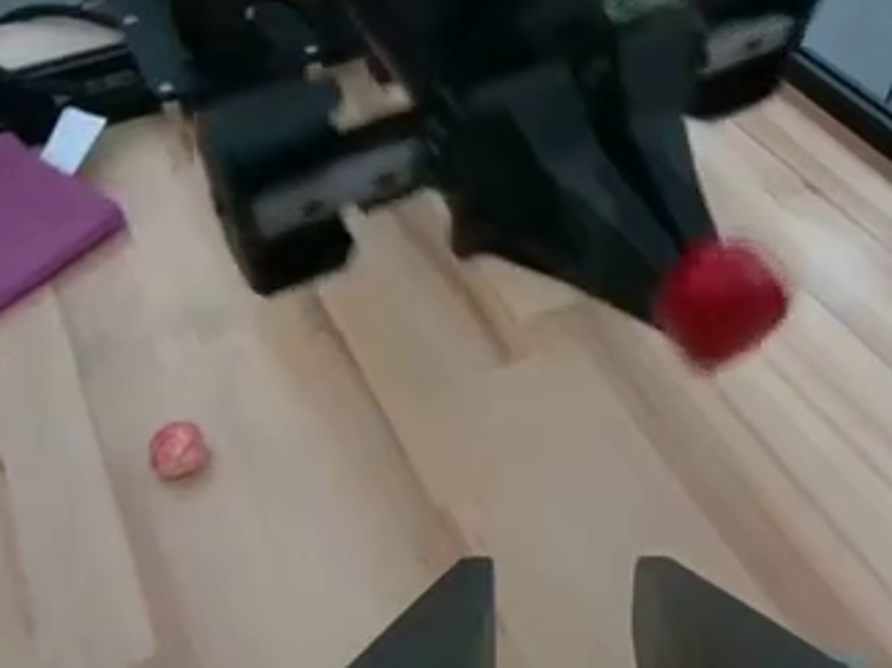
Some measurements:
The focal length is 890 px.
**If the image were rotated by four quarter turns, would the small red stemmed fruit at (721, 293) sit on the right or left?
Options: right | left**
right

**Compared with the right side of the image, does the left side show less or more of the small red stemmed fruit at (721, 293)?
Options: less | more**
less

